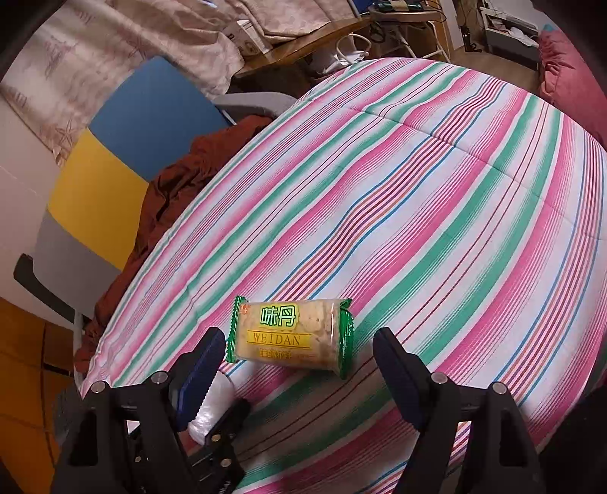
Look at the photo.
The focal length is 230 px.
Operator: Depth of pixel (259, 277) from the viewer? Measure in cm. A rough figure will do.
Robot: 23 centimeters
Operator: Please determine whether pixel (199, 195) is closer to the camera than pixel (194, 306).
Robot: no
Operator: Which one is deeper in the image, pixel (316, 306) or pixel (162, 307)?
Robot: pixel (162, 307)
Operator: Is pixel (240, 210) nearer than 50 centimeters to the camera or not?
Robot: yes
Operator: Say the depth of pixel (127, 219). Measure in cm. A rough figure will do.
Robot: 71 centimeters
